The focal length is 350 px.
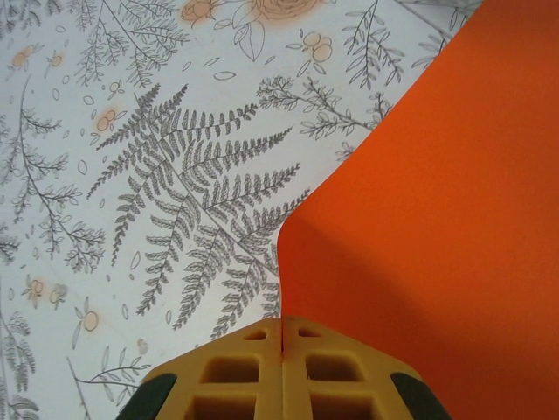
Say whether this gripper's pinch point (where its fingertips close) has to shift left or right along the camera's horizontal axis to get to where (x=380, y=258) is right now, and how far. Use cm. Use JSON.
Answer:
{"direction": "right", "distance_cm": 3.2}

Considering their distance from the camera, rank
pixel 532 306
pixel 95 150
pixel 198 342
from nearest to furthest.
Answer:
pixel 532 306 < pixel 198 342 < pixel 95 150

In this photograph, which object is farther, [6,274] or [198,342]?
[6,274]

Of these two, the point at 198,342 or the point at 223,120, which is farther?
the point at 223,120

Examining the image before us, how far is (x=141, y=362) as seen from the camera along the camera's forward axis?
140mm

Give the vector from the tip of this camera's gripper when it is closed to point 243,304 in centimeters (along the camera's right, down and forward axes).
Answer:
(-1.5, 0.3, 3.9)

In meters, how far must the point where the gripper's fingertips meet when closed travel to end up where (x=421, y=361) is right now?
0.043

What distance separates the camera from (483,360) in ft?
0.311

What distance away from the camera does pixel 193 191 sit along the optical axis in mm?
157

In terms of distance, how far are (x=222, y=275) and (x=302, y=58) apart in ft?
0.343

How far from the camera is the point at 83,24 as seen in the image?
231 millimetres

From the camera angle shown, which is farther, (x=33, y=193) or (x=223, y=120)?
(x=33, y=193)

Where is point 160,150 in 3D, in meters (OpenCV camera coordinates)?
(-0.060, -0.029, 0.172)

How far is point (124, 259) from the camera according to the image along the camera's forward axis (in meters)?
0.159

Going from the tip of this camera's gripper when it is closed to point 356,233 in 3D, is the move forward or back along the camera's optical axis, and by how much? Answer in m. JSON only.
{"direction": "forward", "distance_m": 0.026}

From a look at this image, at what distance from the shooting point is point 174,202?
0.522 ft

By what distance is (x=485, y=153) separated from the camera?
11.3 cm

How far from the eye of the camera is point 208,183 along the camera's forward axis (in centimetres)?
15.6

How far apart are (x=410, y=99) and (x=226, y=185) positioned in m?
0.083

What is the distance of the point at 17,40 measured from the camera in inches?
10.00

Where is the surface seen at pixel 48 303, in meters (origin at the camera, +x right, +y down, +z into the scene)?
(-0.113, 0.046, 0.166)

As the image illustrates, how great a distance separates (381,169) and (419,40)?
0.062 metres

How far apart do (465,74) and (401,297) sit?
85 millimetres

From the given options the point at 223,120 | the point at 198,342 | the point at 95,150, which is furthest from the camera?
the point at 95,150

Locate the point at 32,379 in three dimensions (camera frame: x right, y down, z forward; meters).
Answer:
(-0.113, 0.077, 0.156)

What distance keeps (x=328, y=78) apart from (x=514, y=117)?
0.073 meters

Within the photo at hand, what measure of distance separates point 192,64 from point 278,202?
9.7cm
